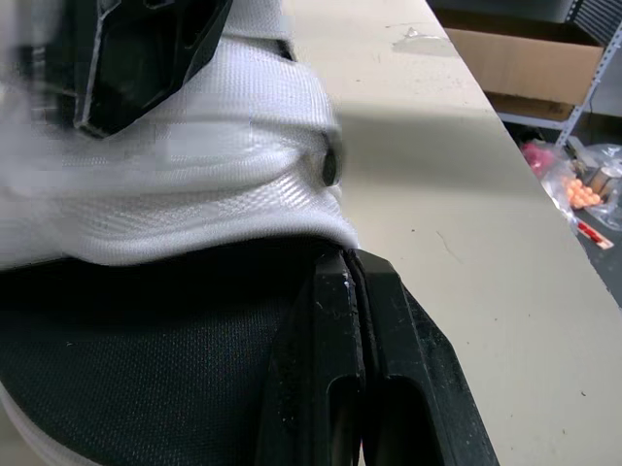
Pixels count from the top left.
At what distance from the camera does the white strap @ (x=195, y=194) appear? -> Its depth is about 79 mm.
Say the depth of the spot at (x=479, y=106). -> That's 231 mm.
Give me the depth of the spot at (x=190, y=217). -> That's 80 mm.
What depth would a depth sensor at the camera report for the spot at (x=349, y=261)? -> Roughly 86 mm from the viewpoint.
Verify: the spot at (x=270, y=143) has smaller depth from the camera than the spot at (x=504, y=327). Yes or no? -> Yes.
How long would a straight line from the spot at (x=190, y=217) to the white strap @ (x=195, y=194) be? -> About 5 mm.
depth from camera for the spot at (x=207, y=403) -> Roughly 79 mm from the viewpoint.
